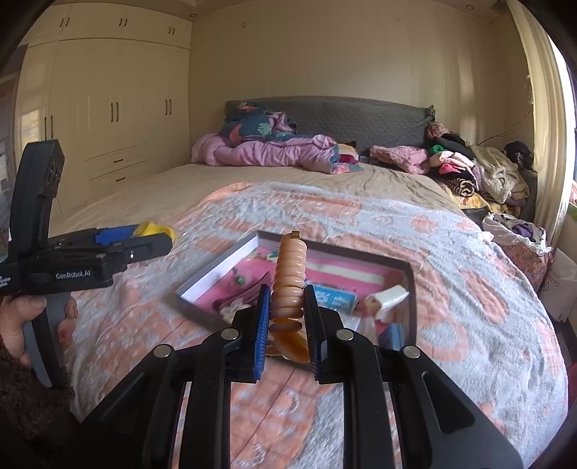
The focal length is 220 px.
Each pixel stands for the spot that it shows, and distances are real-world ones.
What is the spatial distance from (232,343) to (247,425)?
16.8cm

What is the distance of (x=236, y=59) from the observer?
196.7 cm

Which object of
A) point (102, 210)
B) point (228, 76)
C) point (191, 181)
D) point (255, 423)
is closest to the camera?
point (255, 423)

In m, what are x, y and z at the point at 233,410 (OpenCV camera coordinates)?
(-0.053, 0.173, 0.167)

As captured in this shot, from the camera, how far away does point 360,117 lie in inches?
68.43

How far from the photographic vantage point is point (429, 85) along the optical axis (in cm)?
146.4

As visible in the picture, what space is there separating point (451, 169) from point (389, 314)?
1.47 m

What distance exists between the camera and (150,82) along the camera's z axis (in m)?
1.73

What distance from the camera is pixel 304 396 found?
0.18 metres

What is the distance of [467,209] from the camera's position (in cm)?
111.7

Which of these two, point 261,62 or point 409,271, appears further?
point 261,62

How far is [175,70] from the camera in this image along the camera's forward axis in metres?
1.98

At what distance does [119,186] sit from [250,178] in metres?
1.76

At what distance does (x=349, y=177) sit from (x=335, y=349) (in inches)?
47.10

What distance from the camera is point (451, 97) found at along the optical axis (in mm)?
1411

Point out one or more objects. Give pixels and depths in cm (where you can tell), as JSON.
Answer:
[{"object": "crumpled pink quilt", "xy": [274, 153], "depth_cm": 137.6}, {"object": "shallow grey cardboard box", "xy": [412, 289], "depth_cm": 28.4}, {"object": "bracelet", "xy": [288, 278]}]

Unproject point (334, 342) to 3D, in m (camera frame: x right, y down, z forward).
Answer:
(0.017, 0.037, 0.071)
